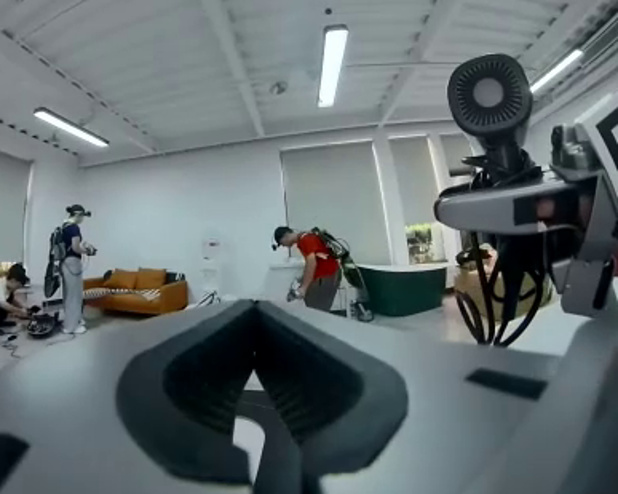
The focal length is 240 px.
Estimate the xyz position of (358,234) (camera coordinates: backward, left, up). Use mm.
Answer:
(-3620, -726, 176)

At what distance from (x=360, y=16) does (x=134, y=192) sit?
4004 mm

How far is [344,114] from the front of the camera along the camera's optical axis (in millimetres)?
3257

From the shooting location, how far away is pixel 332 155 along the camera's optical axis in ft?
11.620

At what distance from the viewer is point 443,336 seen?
7.467 feet

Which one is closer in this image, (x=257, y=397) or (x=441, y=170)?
(x=257, y=397)

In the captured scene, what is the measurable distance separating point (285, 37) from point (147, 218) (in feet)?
10.837

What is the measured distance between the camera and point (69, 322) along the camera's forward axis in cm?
197.8

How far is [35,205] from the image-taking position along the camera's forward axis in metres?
2.312

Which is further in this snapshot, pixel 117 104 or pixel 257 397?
pixel 117 104

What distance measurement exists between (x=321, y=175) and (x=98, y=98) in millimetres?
3204

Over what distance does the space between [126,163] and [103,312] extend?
2.537 meters

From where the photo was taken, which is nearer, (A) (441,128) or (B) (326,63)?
(B) (326,63)

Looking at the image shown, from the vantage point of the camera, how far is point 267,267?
11.385ft

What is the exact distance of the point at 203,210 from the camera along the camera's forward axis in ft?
11.043

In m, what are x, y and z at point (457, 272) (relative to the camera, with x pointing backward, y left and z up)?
(-3.206, -1.993, -0.403)

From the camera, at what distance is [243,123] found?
122.01 inches
